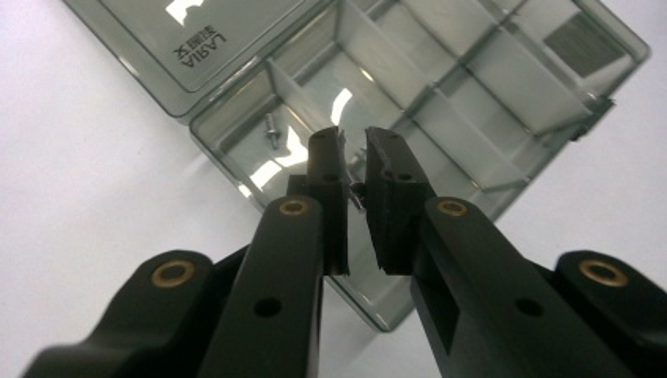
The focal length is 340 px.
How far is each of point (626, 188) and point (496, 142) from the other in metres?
0.087

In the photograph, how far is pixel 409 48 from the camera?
20.8 cm

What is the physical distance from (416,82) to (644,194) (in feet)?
0.544

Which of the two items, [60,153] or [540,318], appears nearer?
[540,318]

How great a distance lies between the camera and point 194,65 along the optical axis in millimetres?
176

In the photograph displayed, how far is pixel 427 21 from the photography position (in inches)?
8.10

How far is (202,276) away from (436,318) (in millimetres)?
52

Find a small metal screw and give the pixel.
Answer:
[356, 194]

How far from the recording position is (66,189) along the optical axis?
18.3 cm

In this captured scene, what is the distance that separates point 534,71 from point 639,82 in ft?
0.338

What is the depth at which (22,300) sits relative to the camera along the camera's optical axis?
0.175m

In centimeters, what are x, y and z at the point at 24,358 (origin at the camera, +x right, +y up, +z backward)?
(-15.6, -8.5, -17.2)

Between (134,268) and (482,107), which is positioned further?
(482,107)

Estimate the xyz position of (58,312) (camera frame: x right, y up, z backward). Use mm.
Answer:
(-142, -64, -176)

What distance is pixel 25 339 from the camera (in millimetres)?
173

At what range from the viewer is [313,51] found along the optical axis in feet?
0.661

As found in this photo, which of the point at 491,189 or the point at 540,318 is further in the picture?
the point at 491,189

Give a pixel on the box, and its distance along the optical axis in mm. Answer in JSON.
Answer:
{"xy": [472, 148], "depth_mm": 176}

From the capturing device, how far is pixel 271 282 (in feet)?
0.197
